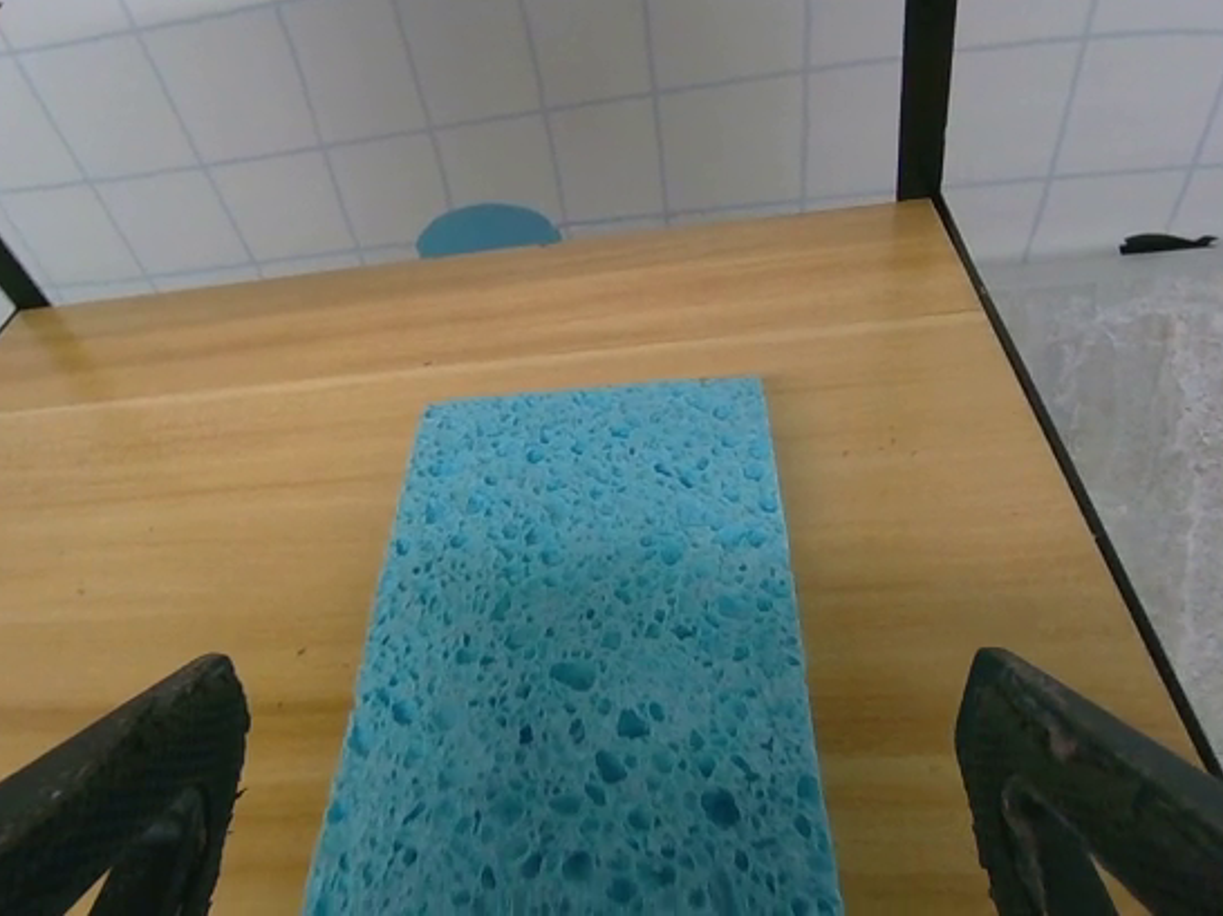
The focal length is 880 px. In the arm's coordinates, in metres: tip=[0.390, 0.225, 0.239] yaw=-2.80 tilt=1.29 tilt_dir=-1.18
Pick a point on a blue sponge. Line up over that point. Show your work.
Blue sponge: pixel (583, 737)
Going straight down, the gripper lands at: (654, 841)
Offset right in the picture ≈ -0.010 m
Offset up in the picture ≈ 0.015 m
Picture right, in the arm's axes = (cos(yaw), sin(yaw)) = (cos(-2.80), sin(-2.80)) = (-0.942, -0.335)
Picture up, in the arm's axes = (-sin(yaw), cos(yaw)) = (0.335, -0.942)
Move = offset right × picture right + offset up × picture up = -0.010 × (-0.942, -0.335) + 0.015 × (0.335, -0.942) = (0.014, -0.011) m
Target = tip + move = (0.390, 0.225) + (0.014, -0.011) = (0.404, 0.214) m
Length of the move = √(0.014² + (-0.011)²) = 0.018 m
Already lined up (within 0.02 m)? 0.018 < 0.02, so yes
